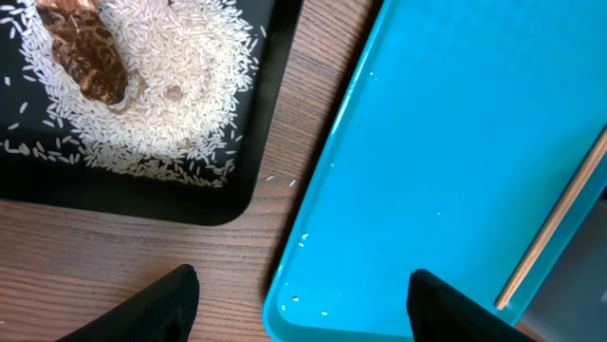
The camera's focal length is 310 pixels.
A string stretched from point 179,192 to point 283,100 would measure 97mm.
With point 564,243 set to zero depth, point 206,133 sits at -121mm.
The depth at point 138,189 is 205mm.
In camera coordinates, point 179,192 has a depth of 216mm.
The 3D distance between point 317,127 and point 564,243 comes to 311mm.
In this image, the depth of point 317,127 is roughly 232mm.
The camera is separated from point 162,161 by 209mm.
